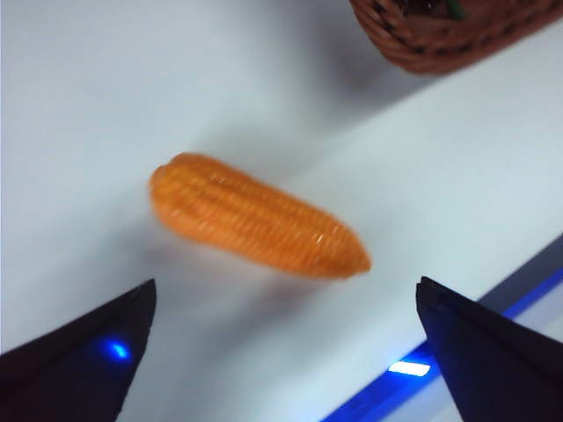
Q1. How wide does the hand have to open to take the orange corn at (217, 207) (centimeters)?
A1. 4.2

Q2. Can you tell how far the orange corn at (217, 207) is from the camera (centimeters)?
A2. 21.4

